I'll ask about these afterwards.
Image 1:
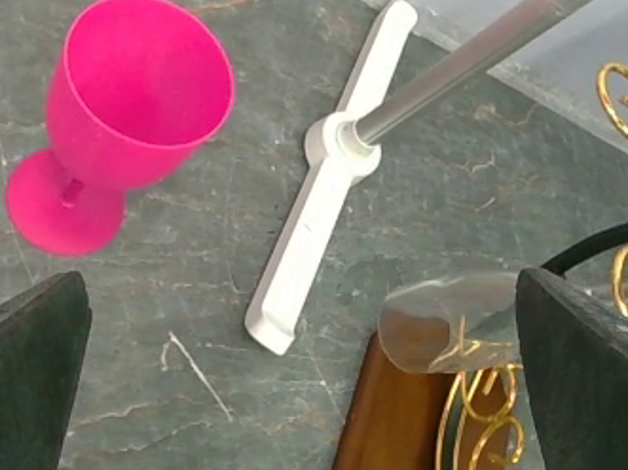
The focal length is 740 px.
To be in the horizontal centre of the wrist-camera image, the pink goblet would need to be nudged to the right.
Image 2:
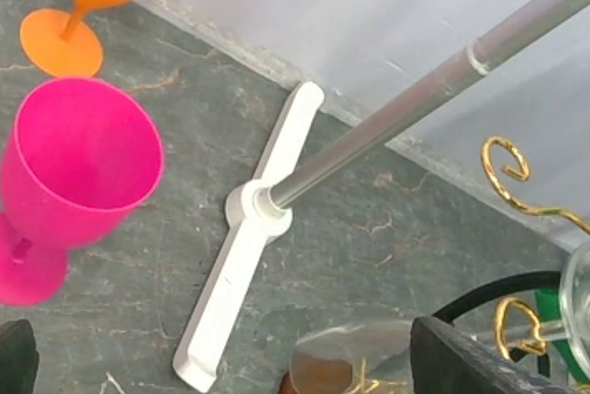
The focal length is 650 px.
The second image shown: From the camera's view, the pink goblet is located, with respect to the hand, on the left.
